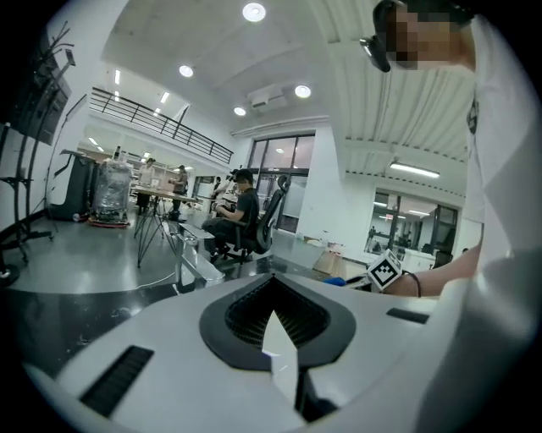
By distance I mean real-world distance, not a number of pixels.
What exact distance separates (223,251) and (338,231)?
3.735 meters

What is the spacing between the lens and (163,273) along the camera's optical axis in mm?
964

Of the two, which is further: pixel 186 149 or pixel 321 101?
pixel 186 149

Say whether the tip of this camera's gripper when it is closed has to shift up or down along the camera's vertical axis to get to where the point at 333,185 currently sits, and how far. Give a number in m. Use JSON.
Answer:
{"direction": "up", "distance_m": 1.040}

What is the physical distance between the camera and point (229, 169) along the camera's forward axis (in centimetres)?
667.6

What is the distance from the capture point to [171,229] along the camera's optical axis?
2.201 m

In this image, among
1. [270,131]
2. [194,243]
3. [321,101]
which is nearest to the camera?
[194,243]

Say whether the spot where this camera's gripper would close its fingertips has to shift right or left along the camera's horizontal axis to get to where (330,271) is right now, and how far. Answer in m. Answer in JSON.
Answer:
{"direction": "right", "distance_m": 1.197}

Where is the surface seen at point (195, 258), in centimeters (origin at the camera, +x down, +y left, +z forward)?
(9.9, 16.9, 25.3)

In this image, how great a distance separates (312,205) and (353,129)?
288.3 centimetres

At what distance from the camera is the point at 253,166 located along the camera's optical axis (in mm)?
6450

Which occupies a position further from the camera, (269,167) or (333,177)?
(269,167)

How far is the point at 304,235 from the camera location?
4548 mm

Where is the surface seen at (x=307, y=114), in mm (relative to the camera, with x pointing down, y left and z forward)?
(-4047, -1488, 4334)

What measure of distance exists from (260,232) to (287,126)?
18.522 ft

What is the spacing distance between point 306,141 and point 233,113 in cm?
397.8

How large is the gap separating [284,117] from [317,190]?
3.594 m

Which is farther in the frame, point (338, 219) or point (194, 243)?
point (338, 219)

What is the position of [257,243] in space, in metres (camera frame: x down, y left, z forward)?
(0.302, 0.145, 1.297)

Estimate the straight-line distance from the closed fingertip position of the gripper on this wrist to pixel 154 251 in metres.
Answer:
1.913

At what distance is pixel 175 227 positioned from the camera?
2434 millimetres

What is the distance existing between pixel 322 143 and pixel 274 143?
2.480m

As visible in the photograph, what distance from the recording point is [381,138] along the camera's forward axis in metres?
1.757

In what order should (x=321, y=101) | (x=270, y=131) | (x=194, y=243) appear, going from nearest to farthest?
(x=194, y=243), (x=321, y=101), (x=270, y=131)

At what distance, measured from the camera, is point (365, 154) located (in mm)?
2504

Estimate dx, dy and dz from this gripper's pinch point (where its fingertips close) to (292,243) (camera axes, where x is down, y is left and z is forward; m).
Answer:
(0.854, -0.638, 3.665)

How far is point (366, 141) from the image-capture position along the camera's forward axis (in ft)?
6.709
